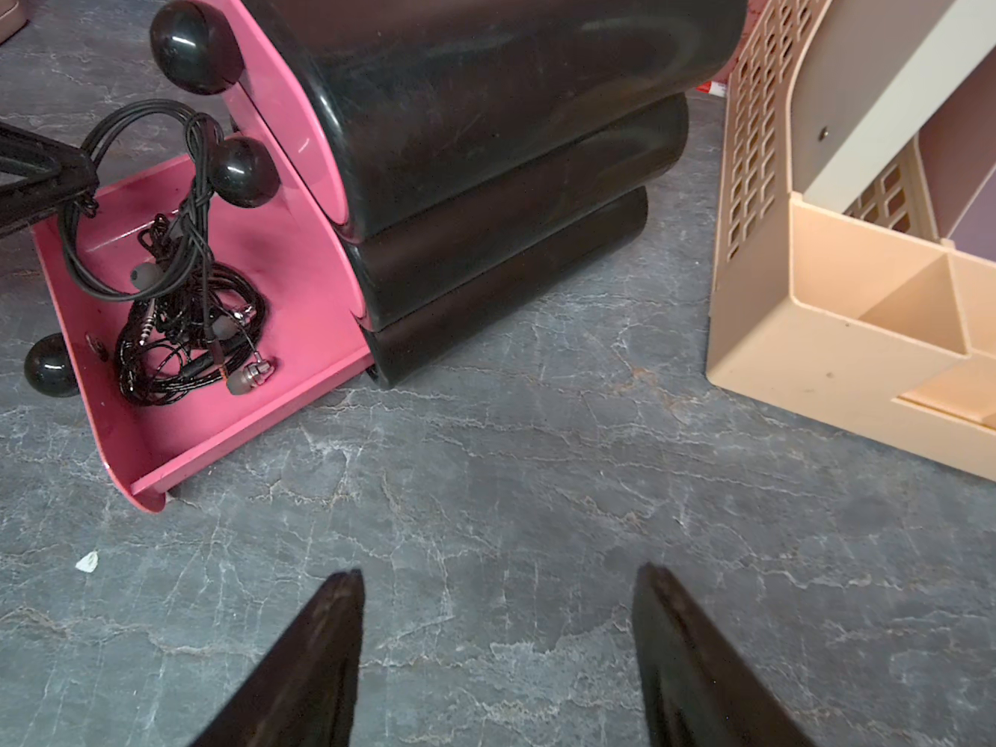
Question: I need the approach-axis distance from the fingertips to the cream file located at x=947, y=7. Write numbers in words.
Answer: One hundred sixty-one millimetres.

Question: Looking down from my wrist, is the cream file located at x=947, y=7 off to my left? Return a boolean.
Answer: False

